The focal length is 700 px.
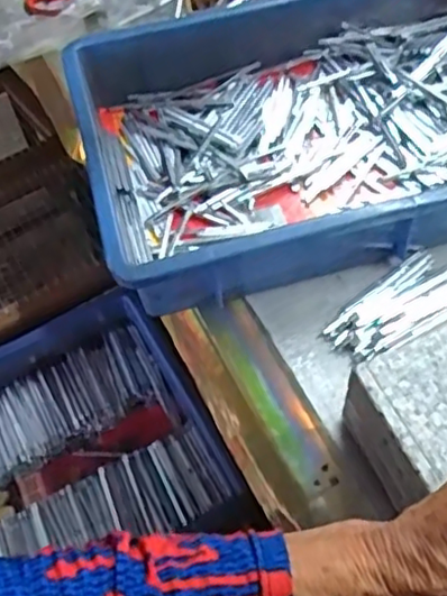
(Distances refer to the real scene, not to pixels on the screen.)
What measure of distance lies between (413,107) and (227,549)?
1.511ft

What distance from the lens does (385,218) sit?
0.496 metres

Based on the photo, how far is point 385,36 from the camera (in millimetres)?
687

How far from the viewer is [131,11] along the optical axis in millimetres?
797

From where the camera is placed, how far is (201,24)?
651 mm

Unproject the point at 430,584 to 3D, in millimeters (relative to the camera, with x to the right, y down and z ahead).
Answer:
(89, 122, 307)

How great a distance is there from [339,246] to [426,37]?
0.971 ft

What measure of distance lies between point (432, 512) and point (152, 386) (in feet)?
1.649

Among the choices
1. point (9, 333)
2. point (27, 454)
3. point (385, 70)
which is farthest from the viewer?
point (9, 333)

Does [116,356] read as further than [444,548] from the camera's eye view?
Yes

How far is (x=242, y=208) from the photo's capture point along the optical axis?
59.3 cm

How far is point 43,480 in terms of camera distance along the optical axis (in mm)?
772

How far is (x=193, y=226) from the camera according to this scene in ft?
1.915

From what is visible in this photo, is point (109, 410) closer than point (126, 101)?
No

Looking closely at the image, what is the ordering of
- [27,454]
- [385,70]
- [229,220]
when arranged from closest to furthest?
[229,220], [385,70], [27,454]

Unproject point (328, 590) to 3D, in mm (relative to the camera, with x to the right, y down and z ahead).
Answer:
(47, 129, 318)

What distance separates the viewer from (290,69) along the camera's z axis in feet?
2.267

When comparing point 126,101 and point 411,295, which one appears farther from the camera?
point 126,101

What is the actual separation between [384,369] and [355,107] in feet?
1.064

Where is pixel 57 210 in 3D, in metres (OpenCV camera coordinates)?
(-0.303, -0.162, 1.272)

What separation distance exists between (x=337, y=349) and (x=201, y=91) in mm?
314

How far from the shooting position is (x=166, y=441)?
28.45 inches
